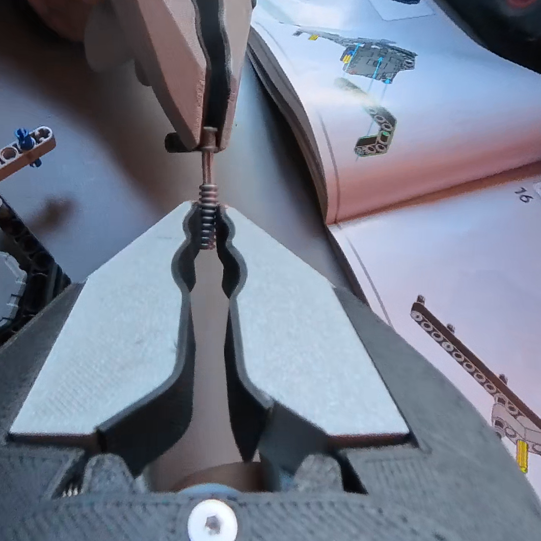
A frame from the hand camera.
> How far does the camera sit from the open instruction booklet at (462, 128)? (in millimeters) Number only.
194
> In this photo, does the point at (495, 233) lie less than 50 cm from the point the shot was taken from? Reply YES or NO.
YES
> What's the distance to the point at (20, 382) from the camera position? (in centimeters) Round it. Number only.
7
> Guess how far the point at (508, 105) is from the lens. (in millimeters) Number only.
202
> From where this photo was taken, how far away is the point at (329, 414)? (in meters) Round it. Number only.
0.07
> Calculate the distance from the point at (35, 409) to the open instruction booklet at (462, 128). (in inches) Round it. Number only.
8
